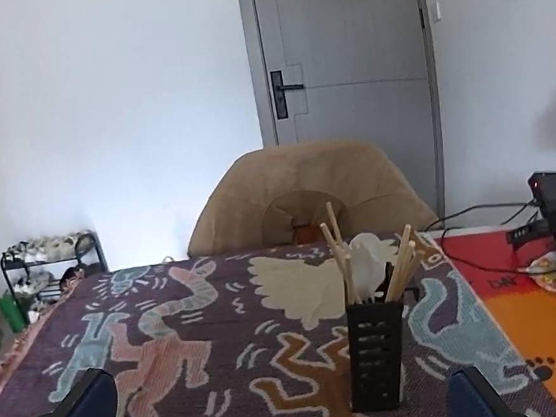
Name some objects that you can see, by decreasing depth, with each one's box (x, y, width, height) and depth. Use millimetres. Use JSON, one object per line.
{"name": "brown chair", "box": [188, 140, 249, 117], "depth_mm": 912}
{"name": "black utensil holder", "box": [346, 300, 57, 113], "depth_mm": 309}

